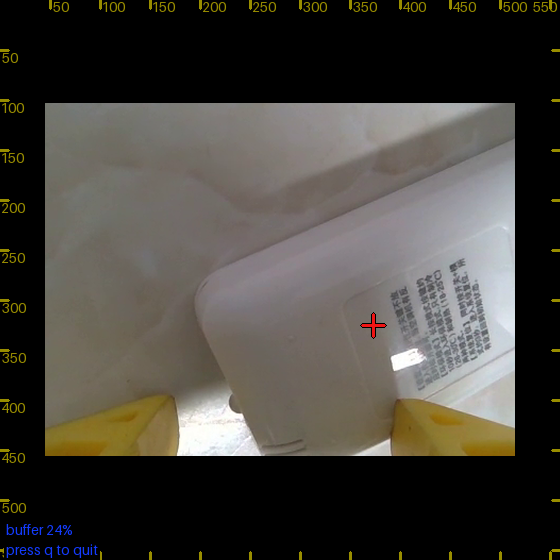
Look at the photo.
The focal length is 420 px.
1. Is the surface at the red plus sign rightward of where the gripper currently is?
Yep
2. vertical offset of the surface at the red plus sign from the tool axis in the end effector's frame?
Up: 2.4 cm
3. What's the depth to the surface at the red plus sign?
8.5 cm
